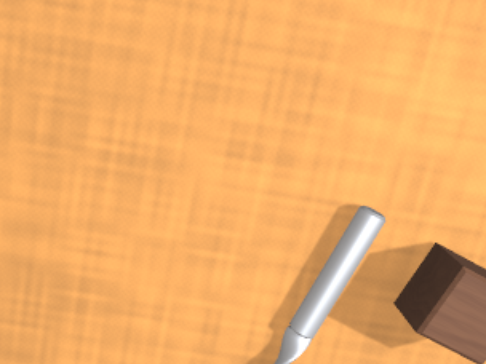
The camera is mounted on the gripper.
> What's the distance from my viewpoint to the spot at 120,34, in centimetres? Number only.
22.8
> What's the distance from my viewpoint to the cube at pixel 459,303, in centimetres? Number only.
23.4
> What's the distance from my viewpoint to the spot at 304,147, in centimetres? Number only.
24.4
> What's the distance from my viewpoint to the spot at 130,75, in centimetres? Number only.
23.2
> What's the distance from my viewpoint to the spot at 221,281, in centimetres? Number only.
25.2
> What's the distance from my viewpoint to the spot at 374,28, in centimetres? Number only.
23.7
